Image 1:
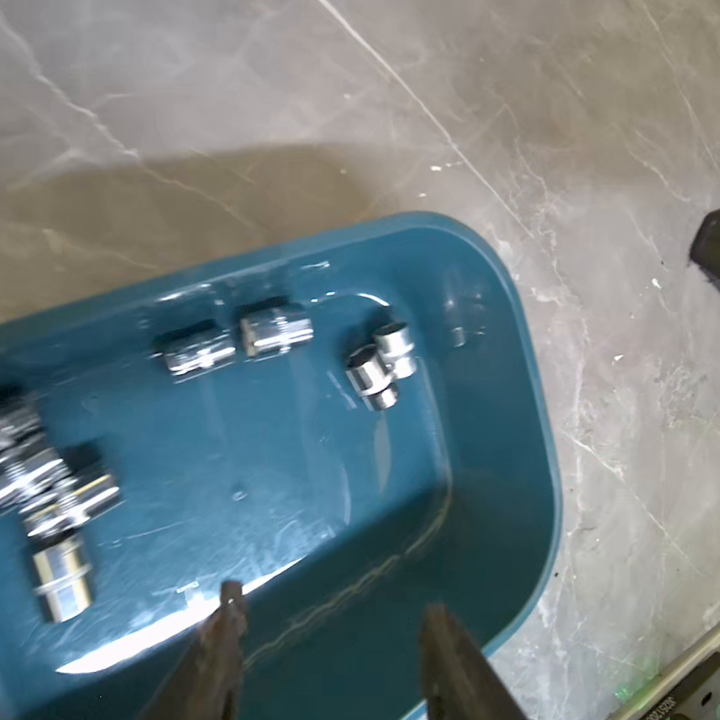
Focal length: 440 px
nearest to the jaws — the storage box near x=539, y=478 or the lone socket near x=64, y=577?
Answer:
lone socket
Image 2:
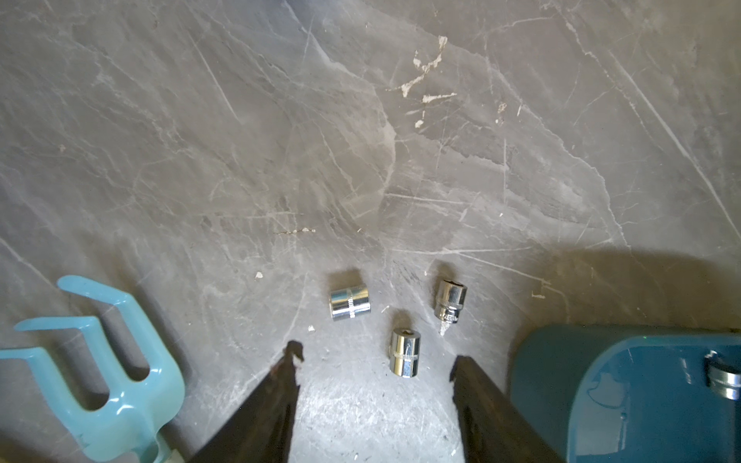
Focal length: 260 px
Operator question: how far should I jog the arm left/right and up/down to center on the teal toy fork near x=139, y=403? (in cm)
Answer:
14 left, 7 down
